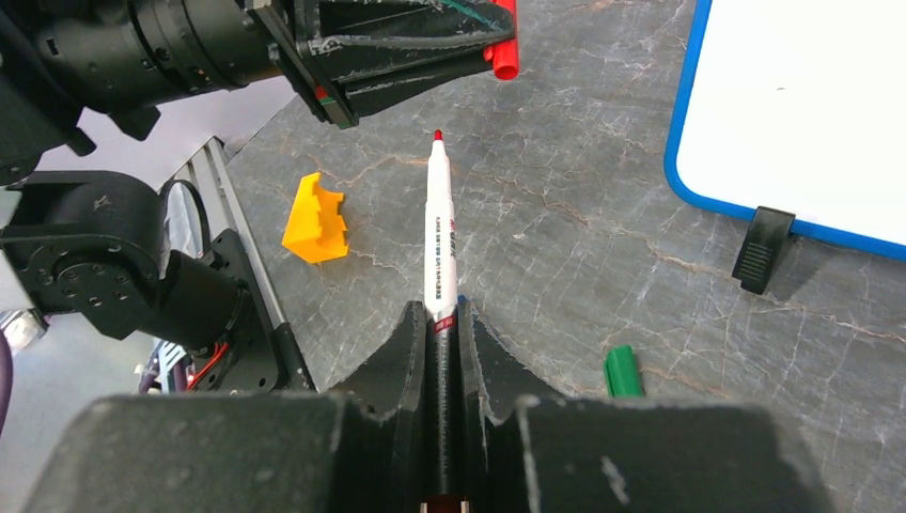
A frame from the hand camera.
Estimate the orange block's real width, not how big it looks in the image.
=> approximately 4.0 cm
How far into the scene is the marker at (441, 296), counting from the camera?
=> approximately 14.0 cm
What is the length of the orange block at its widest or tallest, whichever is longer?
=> approximately 7.1 cm
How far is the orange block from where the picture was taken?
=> approximately 33.2 cm
